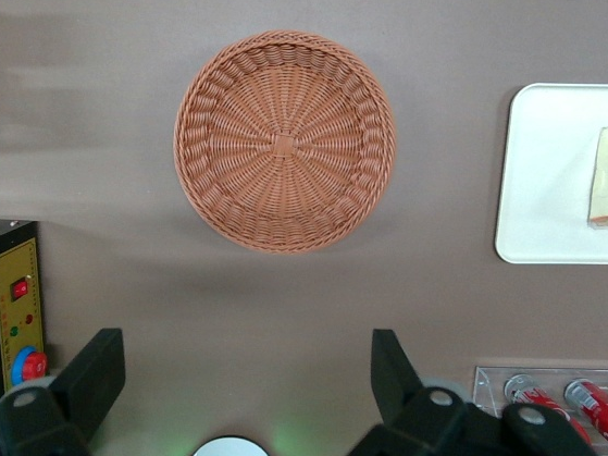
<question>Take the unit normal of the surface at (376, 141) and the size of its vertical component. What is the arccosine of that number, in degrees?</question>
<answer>57°.</answer>
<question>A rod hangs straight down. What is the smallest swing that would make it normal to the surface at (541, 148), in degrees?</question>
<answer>0°.</answer>
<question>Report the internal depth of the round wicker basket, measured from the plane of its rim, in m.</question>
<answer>0.046 m.</answer>
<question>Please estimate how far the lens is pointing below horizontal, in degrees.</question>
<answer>75°.</answer>
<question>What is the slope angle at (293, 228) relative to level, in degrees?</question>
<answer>45°.</answer>
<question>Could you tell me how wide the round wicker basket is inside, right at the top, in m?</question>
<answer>0.278 m.</answer>
